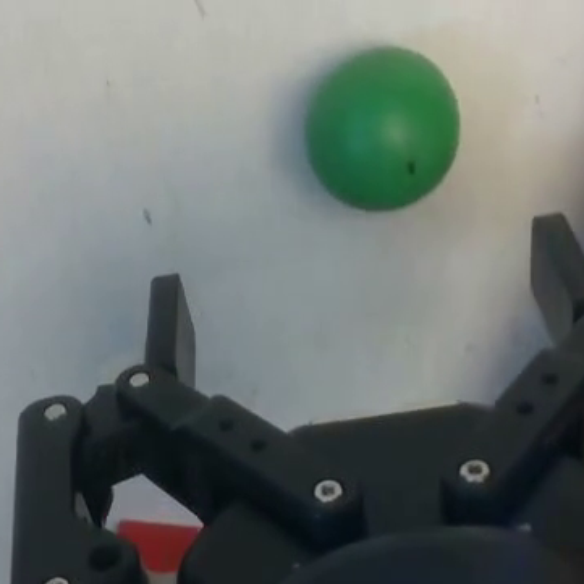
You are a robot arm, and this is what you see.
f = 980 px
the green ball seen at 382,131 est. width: 0.041 meters.
